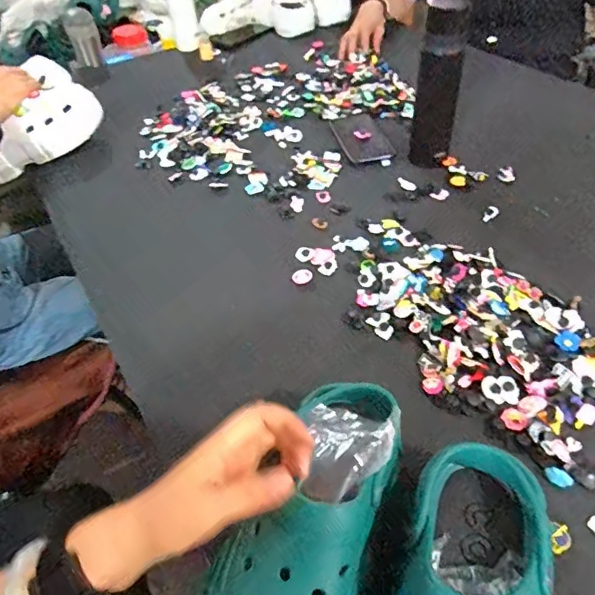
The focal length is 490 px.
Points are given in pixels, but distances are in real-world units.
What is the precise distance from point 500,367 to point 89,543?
1.369 ft

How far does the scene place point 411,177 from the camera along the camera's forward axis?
78.6 cm

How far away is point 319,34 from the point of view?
1310 millimetres

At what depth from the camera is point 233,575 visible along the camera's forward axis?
1.096ft

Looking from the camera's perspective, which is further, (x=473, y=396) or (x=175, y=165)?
(x=175, y=165)

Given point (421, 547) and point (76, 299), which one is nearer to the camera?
point (421, 547)

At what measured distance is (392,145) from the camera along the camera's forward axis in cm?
84.6

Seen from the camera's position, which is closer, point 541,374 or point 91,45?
point 541,374

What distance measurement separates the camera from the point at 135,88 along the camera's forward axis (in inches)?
40.99

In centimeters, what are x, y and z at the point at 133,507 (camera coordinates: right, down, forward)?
(-11.1, 14.2, 33.2)

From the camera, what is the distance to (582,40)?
4.036 ft

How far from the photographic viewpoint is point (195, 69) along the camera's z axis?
111.4 cm

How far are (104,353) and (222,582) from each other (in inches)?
30.58

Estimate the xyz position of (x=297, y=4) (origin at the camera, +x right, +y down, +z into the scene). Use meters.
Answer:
(-0.001, -0.744, 1.252)

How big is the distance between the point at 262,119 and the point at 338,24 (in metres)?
0.54

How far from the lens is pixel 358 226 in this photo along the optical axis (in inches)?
27.85

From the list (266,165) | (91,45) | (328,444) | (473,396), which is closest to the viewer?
(328,444)

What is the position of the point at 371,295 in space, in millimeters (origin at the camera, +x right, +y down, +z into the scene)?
(92, -2, 612)

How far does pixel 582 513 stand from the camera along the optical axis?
42.1cm

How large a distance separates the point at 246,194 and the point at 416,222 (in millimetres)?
275

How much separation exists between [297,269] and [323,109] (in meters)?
0.45

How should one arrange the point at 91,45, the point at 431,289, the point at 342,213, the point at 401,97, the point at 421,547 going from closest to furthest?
the point at 421,547
the point at 431,289
the point at 342,213
the point at 401,97
the point at 91,45

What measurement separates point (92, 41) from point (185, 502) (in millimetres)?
1233
